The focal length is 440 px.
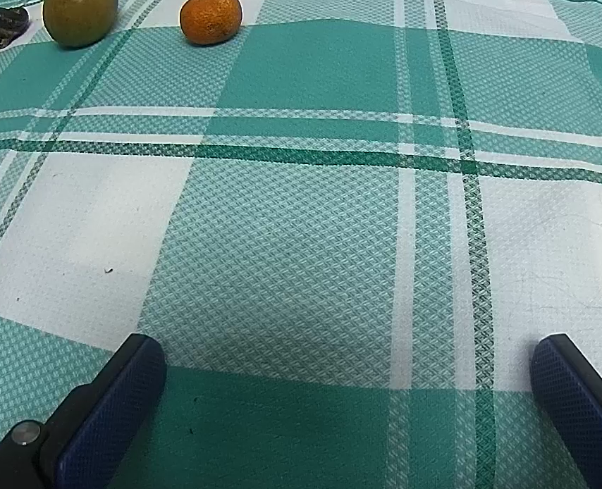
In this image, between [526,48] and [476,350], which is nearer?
[476,350]

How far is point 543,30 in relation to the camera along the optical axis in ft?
0.633

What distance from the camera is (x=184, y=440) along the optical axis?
4.03 inches

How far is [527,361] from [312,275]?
0.066 metres

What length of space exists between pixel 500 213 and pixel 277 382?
8.8 cm

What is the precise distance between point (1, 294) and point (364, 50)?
185 millimetres

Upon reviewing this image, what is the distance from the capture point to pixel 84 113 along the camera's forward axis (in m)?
0.180

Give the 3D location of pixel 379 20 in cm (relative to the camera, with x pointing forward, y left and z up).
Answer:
(20.1, -3.9, 11.6)

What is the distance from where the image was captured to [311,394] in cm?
10.7

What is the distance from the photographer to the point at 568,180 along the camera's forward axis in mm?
136

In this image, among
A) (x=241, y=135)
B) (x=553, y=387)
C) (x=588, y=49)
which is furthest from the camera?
(x=588, y=49)

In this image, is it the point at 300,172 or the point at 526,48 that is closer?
the point at 300,172

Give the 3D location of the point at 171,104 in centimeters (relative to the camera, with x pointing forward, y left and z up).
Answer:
(17.6, 5.7, 5.9)

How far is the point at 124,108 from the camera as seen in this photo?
0.178 metres

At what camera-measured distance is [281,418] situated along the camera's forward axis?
0.104 meters

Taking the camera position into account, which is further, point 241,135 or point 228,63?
point 228,63

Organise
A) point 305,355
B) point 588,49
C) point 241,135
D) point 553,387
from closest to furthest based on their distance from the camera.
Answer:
point 553,387, point 305,355, point 241,135, point 588,49

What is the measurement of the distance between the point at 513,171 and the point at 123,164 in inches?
5.79

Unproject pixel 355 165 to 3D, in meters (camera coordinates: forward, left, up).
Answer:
(0.148, -0.019, 0.027)

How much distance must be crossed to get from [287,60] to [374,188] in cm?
8.5

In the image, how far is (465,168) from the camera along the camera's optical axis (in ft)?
0.469

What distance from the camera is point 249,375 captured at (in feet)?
0.365

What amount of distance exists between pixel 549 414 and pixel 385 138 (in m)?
0.109
